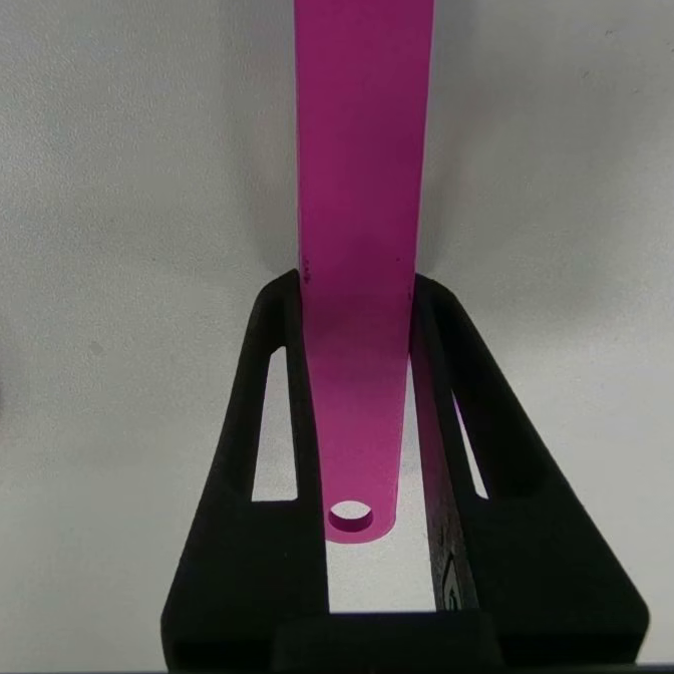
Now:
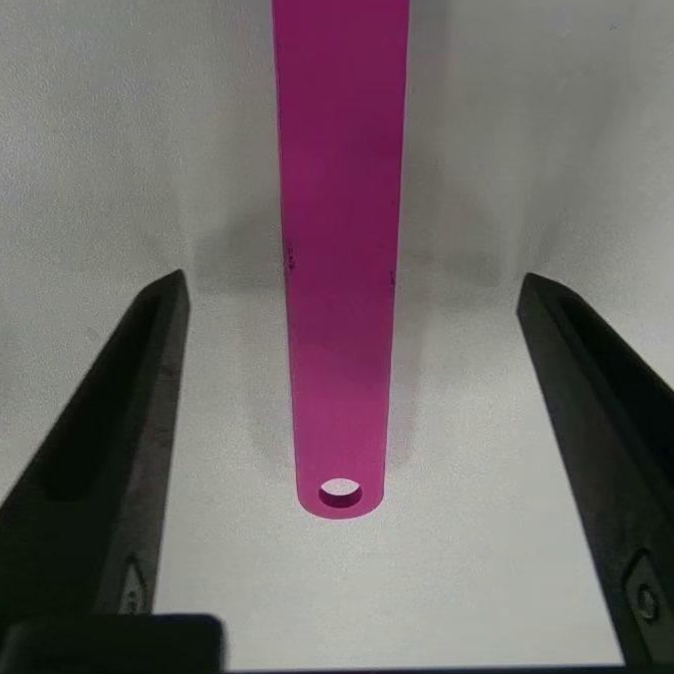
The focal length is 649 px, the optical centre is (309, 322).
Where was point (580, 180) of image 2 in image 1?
[580, 184]
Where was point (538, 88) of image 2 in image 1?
[535, 95]
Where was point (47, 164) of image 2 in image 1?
[47, 182]
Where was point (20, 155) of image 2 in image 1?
[20, 174]
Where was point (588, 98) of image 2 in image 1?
[586, 103]
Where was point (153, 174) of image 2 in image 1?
[153, 189]
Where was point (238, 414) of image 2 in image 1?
hidden
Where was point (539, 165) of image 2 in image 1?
[538, 171]
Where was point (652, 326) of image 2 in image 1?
[658, 329]
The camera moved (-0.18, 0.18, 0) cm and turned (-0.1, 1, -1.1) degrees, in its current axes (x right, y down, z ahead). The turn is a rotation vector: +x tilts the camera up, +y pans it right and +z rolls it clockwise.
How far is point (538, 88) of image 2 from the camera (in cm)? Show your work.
Match in image 1: (535, 95)
Lens distortion: small
Corrected for the turn = (535, 95) rotated by (0.1, -1, 1.1) degrees = (527, 99)
Parallax in x = 527 - 538 = -11 px
Pixels from centre = 527 - 309 = 218 px
Depth = (focal length · move right - pixels from centre · move ahead) / parallax = (649 · (-0.18) - 218 · 0) / (-11) = (-116.82 - 0) / (-11) = -116.82 / (-11) = 10.6 cm
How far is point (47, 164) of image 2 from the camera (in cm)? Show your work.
Match in image 1: (47, 182)
Lens distortion: small
Corrected for the turn = (47, 182) rotated by (0.1, -1, 1.1) degrees = (36, 175)
Parallax in x = 36 - 47 = -11 px
Pixels from centre = 36 - 309 = -273 px
Depth = (focal length · move right - pixels from centre · move ahead) / parallax = (649 · (-0.18) - (-273) · 0) / (-11) = (-116.82 - 0) / (-11) = -116.82 / (-11) = 10.6 cm
